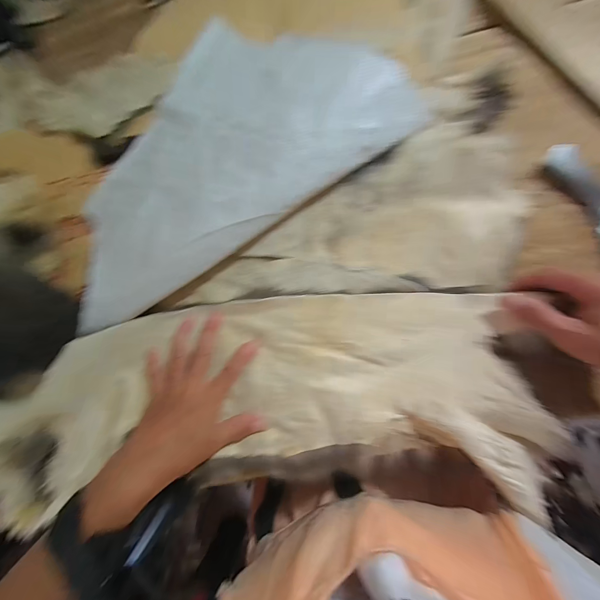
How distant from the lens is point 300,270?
0.939ft

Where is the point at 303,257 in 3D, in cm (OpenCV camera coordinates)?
(0.4, -4.6, 28.8)

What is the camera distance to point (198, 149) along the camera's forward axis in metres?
0.288

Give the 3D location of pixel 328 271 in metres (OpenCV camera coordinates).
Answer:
(0.030, -0.031, 0.282)

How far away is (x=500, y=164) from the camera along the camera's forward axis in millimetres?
255

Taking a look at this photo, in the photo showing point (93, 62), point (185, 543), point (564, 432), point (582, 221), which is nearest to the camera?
point (564, 432)

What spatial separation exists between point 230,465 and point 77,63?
53.2cm

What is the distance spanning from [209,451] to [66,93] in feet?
1.548

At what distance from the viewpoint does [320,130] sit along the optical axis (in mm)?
259

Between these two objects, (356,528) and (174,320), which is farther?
(174,320)

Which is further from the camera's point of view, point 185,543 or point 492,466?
point 185,543

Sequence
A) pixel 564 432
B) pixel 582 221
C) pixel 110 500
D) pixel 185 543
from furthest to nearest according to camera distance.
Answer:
1. pixel 185 543
2. pixel 582 221
3. pixel 564 432
4. pixel 110 500

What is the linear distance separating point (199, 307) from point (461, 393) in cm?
27.6

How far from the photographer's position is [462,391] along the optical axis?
0.798ft

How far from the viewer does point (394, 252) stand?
27.3 centimetres

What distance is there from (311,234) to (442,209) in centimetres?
13.2

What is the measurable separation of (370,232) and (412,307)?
0.290 feet

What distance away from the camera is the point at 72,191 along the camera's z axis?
33.9 cm

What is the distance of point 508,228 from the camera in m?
0.253

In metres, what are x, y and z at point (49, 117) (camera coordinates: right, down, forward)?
(-0.324, -0.236, 0.344)

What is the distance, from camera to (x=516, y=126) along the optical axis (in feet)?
0.885

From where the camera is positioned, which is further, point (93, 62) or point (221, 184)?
point (93, 62)

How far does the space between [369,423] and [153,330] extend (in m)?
0.244
